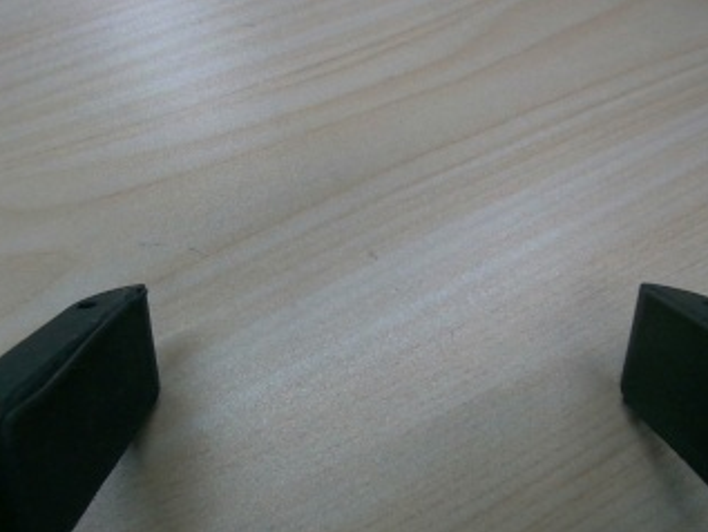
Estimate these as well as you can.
**Question:** Find the depth of the point at 686,314.
**Answer:** It's 75 millimeters away.

**Question:** Guess how far the point at 668,396 is from the lens.
**Answer:** 80 millimeters.

**Question:** Compare the depth of the point at 503,316 and the point at 472,48; which is closer to the camera?
**Answer:** The point at 503,316.

**Question:** Tell me the distance from the viewpoint to the point at 123,316.
**Answer:** Maybe 81 millimeters.

**Question:** How far does the point at 622,137 lie from the point of view of this shot?
**Answer:** The camera is 155 millimeters from the point at 622,137.

**Question:** Range to the point at 63,72?
**Answer:** 162 millimeters or so.

**Question:** How far apart are the point at 472,48 and the point at 686,314 in real space, point to point?
**Answer:** About 130 millimeters apart.

**Question:** Straight-line distance, the point at 63,72 to the point at 622,137?
**Answer:** The distance is about 186 millimeters.

